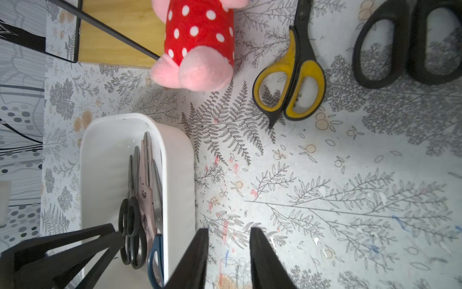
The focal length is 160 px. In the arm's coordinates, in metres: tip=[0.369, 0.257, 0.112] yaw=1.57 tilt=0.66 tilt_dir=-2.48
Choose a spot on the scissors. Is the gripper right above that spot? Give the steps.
Scissors: pixel (409, 34)
Where the gripper would land: (266, 196)
Offset right in the image ~ 0.116 m
Offset up in the image ~ 0.134 m
Image right, in the arm's axes = (cos(yaw), sin(yaw)) = (cos(1.57), sin(1.57)) = (0.001, 1.000)
Image up, in the arm's axes = (-sin(yaw), cos(yaw)) = (-1.000, 0.001)
Move = offset right * image right + offset up * image up = 0.116 * (0.001, 1.000) + 0.134 * (-1.000, 0.001) = (-0.134, 0.116) m
New position = tip + move = (0.369, 0.257) + (-0.134, 0.116) = (0.235, 0.373) m
Distance to move = sqrt((-0.134)**2 + 0.116**2) = 0.177 m
Lined up (within 0.02 m)? 0.177 >= 0.02, so no
